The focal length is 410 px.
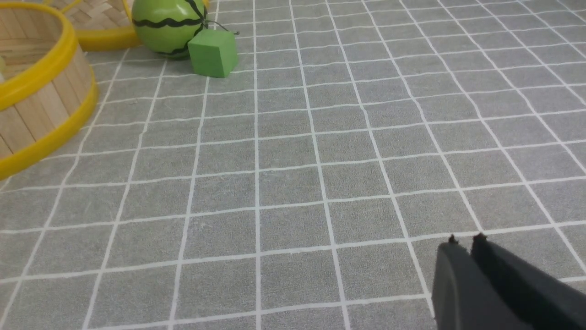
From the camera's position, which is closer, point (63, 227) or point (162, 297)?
point (162, 297)

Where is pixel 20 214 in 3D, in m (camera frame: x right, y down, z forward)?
(-0.201, 0.030, 0.298)

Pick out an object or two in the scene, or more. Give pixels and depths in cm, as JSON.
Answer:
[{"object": "steamer", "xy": [40, 110], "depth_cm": 33.3}]

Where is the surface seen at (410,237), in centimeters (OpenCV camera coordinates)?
(7.1, 4.2, 27.2)

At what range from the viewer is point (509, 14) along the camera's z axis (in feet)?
1.67

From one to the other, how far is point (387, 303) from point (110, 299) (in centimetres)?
16.2

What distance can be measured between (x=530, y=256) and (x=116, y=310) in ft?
0.82

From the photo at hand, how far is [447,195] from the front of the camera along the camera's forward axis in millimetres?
297

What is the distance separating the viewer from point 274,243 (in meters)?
0.27

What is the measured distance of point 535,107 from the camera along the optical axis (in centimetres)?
37.0

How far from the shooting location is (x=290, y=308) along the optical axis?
0.24m

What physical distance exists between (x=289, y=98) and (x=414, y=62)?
0.14m

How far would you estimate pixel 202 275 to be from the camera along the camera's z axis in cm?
25.6

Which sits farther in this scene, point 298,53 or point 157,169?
point 298,53

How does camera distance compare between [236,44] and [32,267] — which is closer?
[32,267]

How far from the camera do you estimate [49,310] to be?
0.24 meters

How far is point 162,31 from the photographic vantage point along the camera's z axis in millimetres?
417

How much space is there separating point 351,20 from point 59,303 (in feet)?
1.42
